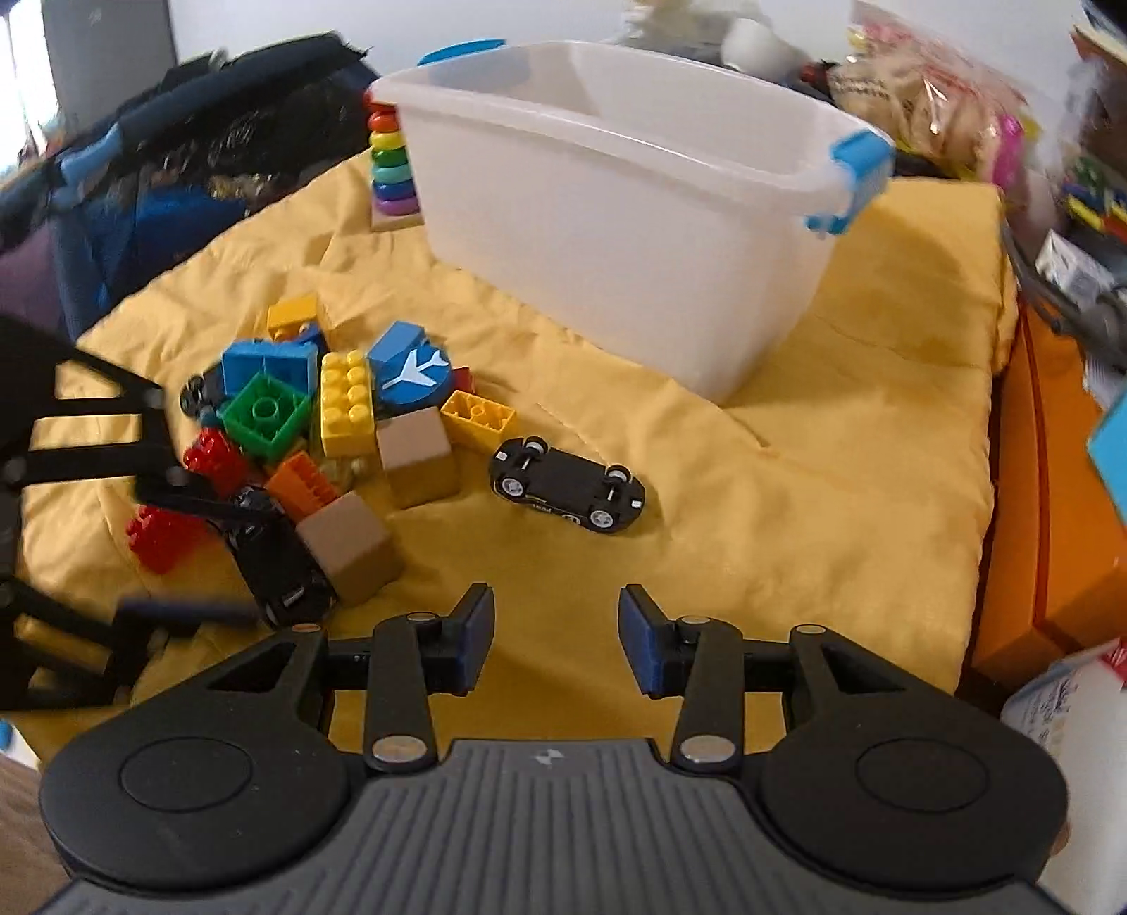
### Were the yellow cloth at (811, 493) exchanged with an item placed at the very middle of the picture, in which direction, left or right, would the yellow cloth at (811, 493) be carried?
left

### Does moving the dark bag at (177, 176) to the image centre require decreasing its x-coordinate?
no

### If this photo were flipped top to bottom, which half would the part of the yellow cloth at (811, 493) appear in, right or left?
right

